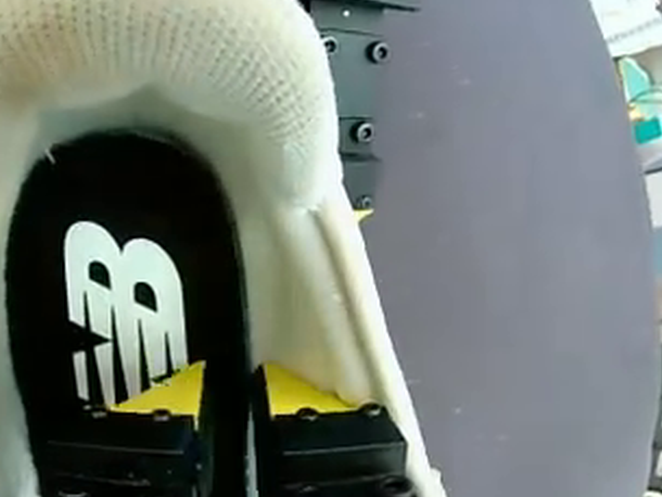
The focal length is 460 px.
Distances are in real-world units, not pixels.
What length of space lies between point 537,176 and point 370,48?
182 millimetres

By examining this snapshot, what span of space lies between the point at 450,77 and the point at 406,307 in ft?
0.39

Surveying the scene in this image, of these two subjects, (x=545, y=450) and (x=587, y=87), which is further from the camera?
(x=587, y=87)

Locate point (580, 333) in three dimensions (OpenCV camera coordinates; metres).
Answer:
(0.158, 0.056, 0.256)

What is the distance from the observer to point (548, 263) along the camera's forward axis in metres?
0.24

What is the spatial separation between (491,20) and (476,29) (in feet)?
0.07

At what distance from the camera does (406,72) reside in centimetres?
20.5

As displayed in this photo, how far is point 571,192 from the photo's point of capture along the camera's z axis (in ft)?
0.86

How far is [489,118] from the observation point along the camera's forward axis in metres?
0.23

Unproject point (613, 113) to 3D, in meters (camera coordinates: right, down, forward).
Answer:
(0.236, -0.097, 0.312)

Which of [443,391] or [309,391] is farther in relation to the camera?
[443,391]

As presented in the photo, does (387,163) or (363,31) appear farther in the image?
(387,163)

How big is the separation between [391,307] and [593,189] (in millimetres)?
190

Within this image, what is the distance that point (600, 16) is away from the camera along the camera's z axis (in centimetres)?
99.0

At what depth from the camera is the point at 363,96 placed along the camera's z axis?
10.5 centimetres

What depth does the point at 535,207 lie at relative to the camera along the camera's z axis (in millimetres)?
240

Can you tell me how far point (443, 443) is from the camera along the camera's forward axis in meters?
0.20
